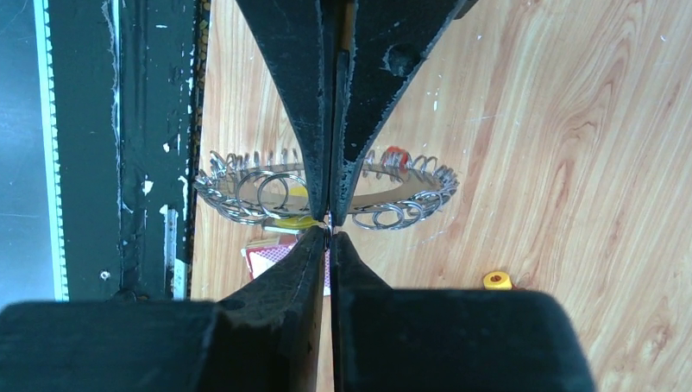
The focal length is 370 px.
(1) In this picture, how far from the camera is pixel [622, 369]?
Solution: ~18.2 inches
(2) Please compare pixel [280, 4] and pixel [185, 83] and say which is nearer to the camera.
Solution: pixel [280, 4]
(3) Find the distance between pixel [226, 153] and the camera.
Solution: ~13.7 inches
(4) is pixel [311, 78] more distant from the lens than pixel [651, 303]
Solution: no
